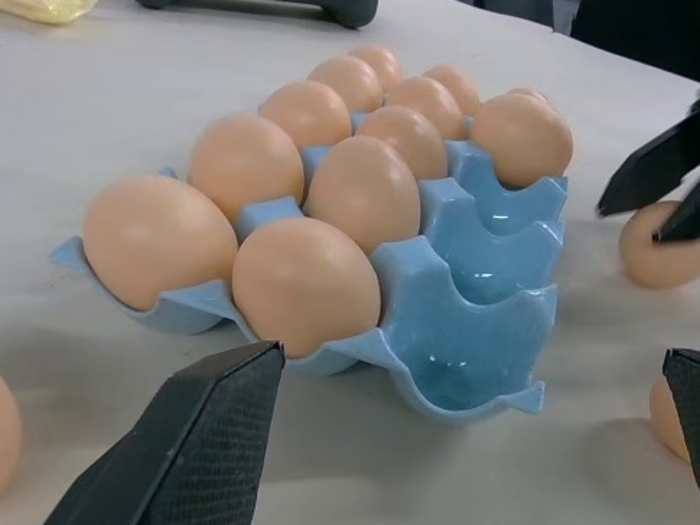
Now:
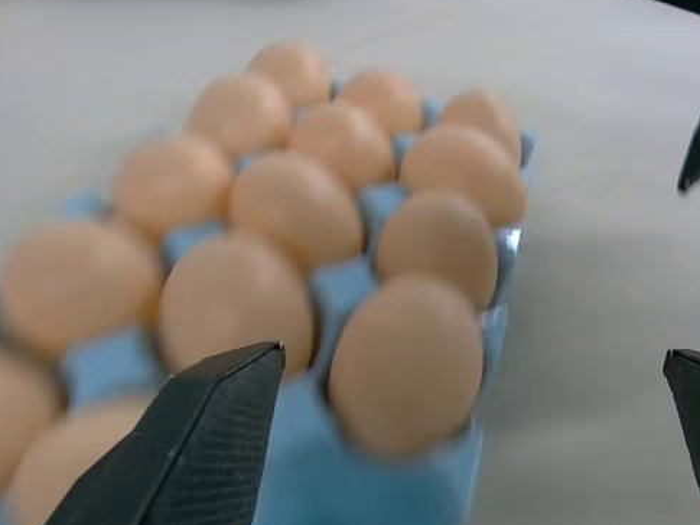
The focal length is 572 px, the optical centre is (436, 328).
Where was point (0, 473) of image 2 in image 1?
[219, 273]
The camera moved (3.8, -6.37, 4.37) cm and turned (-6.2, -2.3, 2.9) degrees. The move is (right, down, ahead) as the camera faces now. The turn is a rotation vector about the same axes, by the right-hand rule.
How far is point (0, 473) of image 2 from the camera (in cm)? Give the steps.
Same point in image 1: (219, 273)
Lens distortion: too large to triangulate
Estimated depth ≈ 12.4 cm
